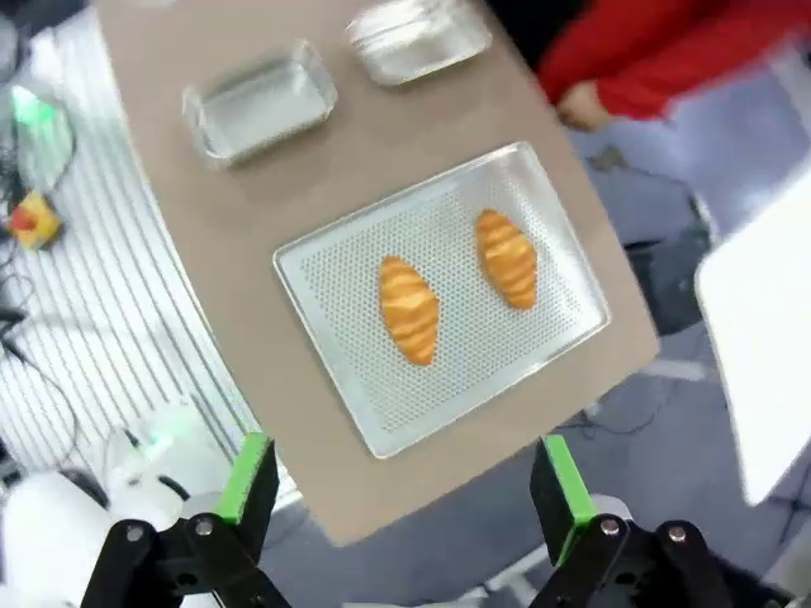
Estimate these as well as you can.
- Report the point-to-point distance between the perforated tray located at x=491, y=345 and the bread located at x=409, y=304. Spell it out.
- Fifteen centimetres
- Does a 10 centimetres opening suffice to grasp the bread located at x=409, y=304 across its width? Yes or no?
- Yes
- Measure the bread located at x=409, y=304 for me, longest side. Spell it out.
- Twelve centimetres
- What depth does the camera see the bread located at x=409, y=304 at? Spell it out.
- Fifty-six centimetres
